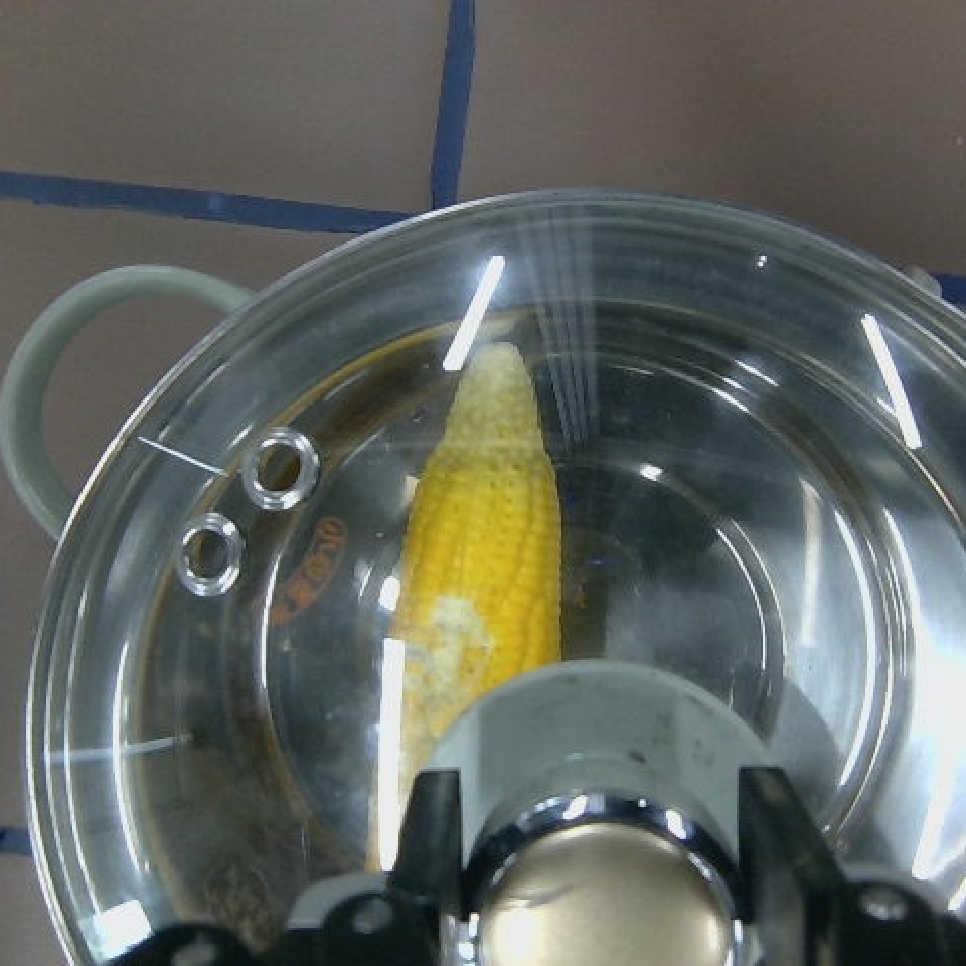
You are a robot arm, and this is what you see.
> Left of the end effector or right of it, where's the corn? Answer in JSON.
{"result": "left"}
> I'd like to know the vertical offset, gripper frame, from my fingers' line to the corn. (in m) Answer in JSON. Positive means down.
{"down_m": -0.017}
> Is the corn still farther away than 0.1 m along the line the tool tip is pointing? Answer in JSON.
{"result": false}
